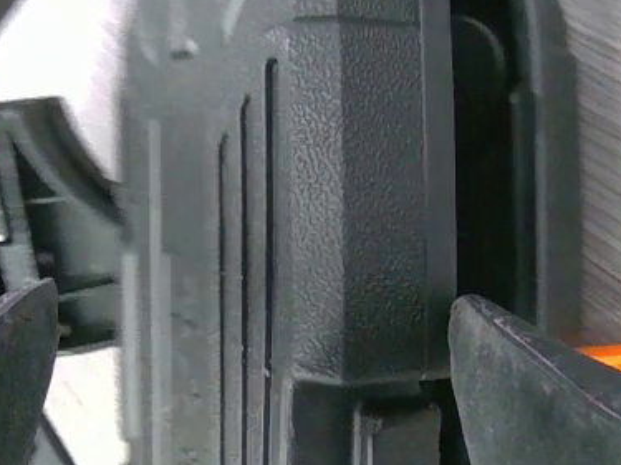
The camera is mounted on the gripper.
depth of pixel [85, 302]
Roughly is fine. ~28 cm
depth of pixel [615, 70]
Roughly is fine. ~20 cm
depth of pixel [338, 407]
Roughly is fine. ~16 cm
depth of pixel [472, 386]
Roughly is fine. ~13 cm
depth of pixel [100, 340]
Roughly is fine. ~28 cm
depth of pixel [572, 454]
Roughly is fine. ~9 cm
